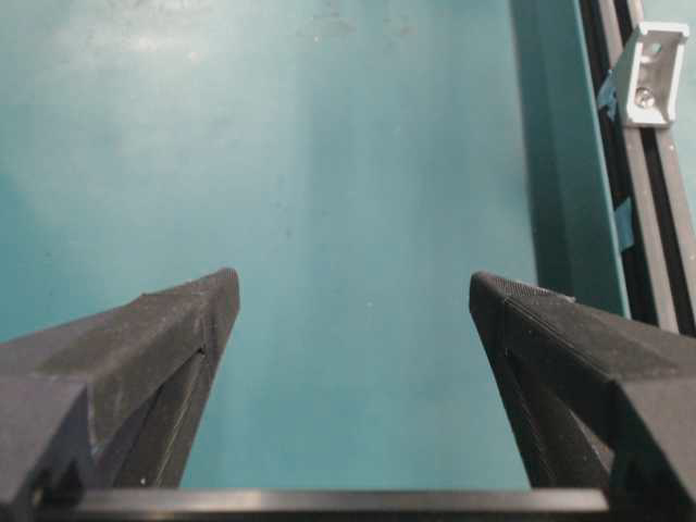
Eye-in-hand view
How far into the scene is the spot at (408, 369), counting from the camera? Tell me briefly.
In this image, the depth of the spot at (408, 369) is roughly 256 mm.
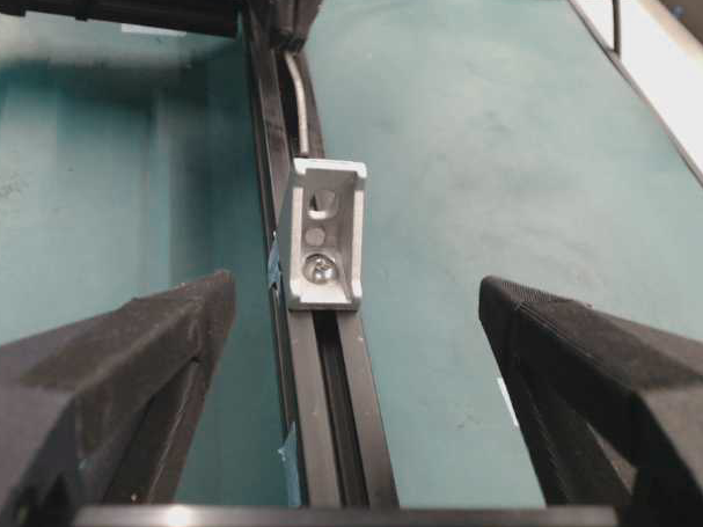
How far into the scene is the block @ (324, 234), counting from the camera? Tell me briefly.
In this image, the depth of the block @ (324, 234) is roughly 196 mm.
